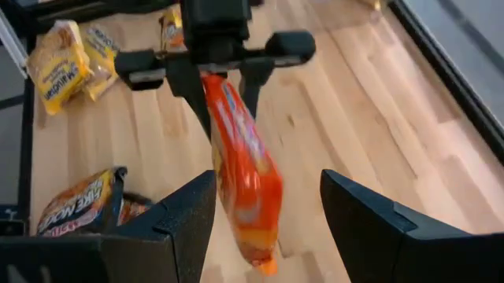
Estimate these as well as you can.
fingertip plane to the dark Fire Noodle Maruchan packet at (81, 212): 16.5 centimetres
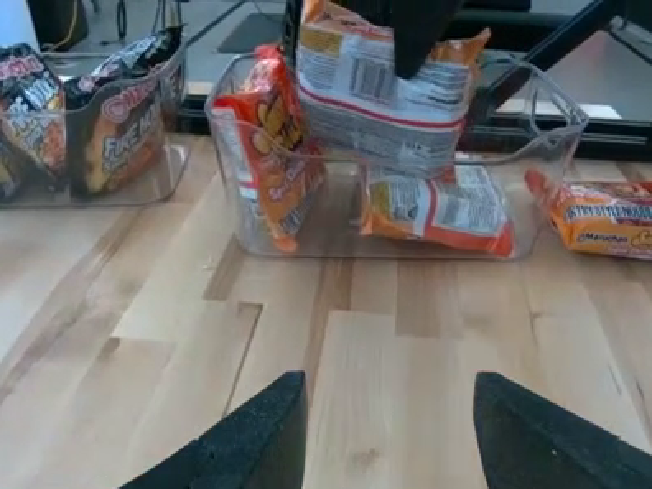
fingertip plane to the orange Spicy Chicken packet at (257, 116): 27.2 centimetres
